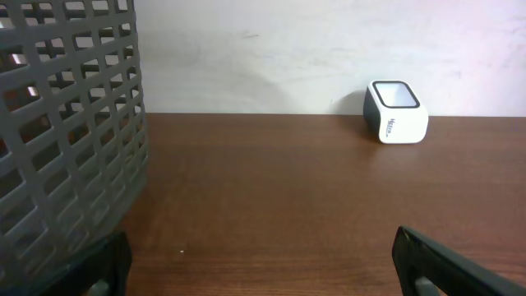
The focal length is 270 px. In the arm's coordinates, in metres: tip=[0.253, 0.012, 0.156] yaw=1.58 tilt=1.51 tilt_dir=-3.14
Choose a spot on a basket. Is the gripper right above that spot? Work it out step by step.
Basket: pixel (44, 29)
Going straight down, the gripper lands: below the picture
Gap right in the picture ≈ -0.149 m
Gap up in the picture ≈ 0.129 m
Picture right, in the arm's axes = (cos(yaw), sin(yaw)) = (cos(1.58), sin(1.58)) = (-0.009, 1.000)
Picture up, in the arm's axes = (-sin(yaw), cos(yaw)) = (-1.000, -0.009)
Move = gap right × picture right + gap up × picture up = -0.149 × (-0.009, 1.000) + 0.129 × (-1.000, -0.009) = (-0.128, -0.150) m
Target = tip + move = (0.253, 0.012) + (-0.128, -0.150) = (0.125, -0.138) m
Length of the move = √((-0.128)² + (-0.150)²) = 0.197 m
Lined up (within 0.02 m)? 0.197 ≥ 0.02, so no
